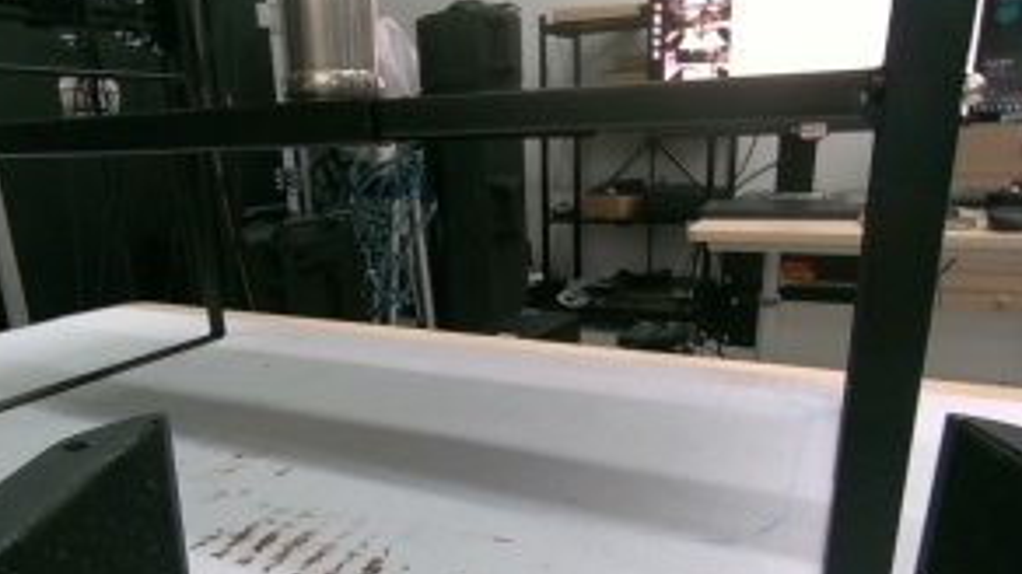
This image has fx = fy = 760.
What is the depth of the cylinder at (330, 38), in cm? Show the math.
Actual span ≈ 3.5 cm
Opposite edges: (285, 38), (372, 38)
Span in pixels = 372 − 285 = 87 px
Distance from the camera = focal length × actual span ÷ span in pixels = 760 × 3.5 ÷ 87 = 30.6 cm
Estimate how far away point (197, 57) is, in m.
1.323
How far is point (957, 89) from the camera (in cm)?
15.2
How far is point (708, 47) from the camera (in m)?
1.536
